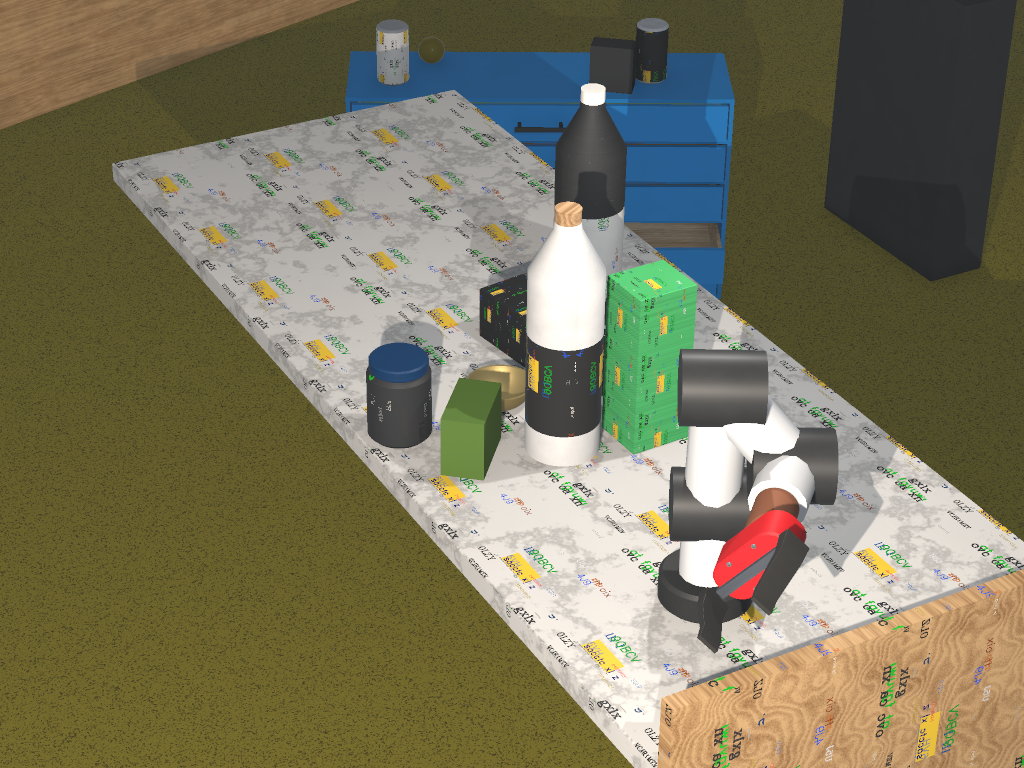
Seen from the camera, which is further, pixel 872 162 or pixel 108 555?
pixel 872 162

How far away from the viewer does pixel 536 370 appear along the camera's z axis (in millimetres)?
2562

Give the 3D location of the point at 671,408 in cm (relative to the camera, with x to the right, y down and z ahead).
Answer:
(18.5, 2.8, 263.3)

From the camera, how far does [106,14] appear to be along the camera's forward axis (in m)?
5.661

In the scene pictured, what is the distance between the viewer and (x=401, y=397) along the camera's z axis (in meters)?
2.598

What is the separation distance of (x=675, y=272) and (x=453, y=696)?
4.433 ft

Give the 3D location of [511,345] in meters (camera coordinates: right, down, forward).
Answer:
(-0.001, -0.048, 2.808)

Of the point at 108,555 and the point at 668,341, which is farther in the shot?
the point at 108,555

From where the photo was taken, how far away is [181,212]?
10.303ft

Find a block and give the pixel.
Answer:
(470,429)

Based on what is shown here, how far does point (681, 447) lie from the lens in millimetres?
2651

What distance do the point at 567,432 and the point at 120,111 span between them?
3316 mm

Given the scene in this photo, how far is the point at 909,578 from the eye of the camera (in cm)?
243.8

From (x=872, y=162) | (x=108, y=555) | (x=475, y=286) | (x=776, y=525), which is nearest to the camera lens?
(x=776, y=525)

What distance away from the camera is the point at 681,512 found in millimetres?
2305

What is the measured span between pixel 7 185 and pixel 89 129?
0.339 metres

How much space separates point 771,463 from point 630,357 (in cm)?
39.2

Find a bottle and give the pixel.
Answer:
(564, 344)

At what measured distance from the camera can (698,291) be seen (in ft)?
9.738
